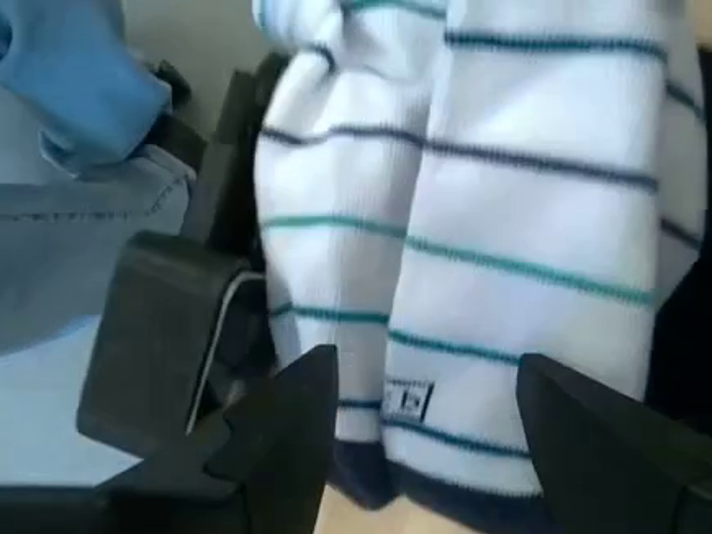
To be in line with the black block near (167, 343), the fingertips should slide 0.05 meters left.
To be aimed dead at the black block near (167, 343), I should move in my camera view up.
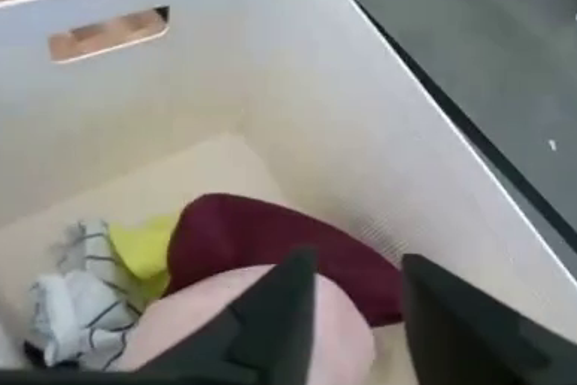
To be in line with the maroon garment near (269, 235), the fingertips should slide 0.04 meters left.
